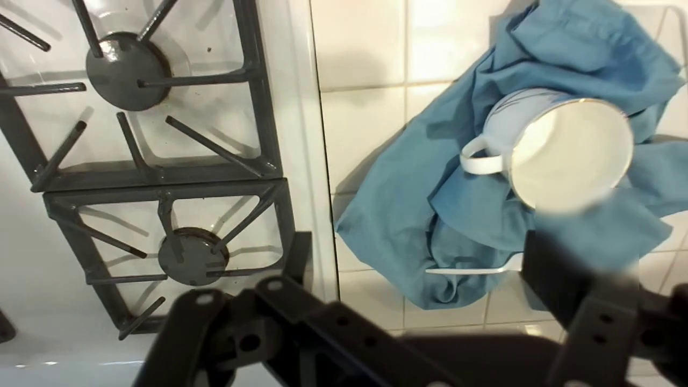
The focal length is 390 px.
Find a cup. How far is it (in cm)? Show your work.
Pixel: (572, 153)
Edge pixels: (491, 111), (618, 183)
Span in the image = √((618 − 491)² + (183 − 111)²) = 146 px
Physical span ≈ 11.4 cm
Distance = focal length × physical span ÷ span in the image = 390 × 11.4 ÷ 146 = 30.5 cm
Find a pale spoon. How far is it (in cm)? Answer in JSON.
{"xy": [468, 271], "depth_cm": 46.5}
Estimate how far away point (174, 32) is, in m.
0.36
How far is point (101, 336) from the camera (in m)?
0.58
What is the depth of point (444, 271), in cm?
46.6
